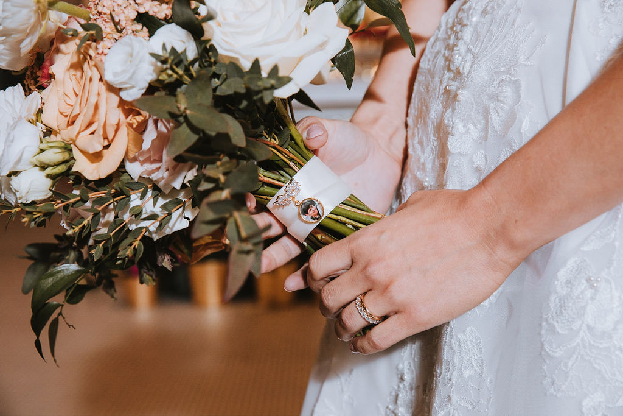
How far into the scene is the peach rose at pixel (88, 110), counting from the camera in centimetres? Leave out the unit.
29.8

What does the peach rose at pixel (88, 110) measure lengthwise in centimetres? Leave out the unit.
7.5

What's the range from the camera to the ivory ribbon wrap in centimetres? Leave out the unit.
34.1

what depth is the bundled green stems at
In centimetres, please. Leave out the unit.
35.1

